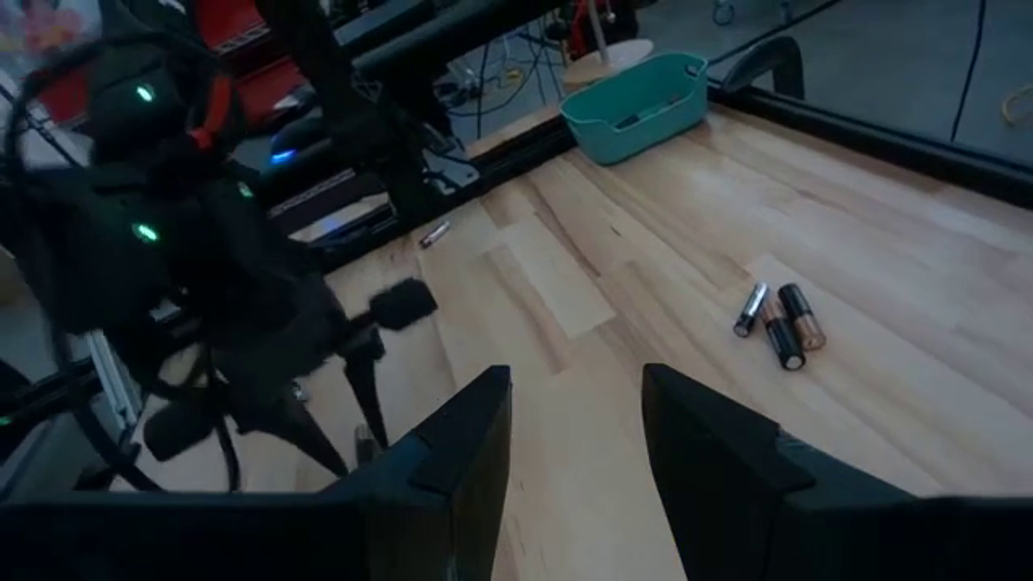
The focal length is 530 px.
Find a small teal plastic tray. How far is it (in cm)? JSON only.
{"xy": [648, 121], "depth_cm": 55.4}
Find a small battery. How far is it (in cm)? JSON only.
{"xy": [772, 312], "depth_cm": 33.5}
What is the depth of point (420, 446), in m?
0.070
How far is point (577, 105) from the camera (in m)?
0.620
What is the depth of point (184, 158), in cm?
27.8
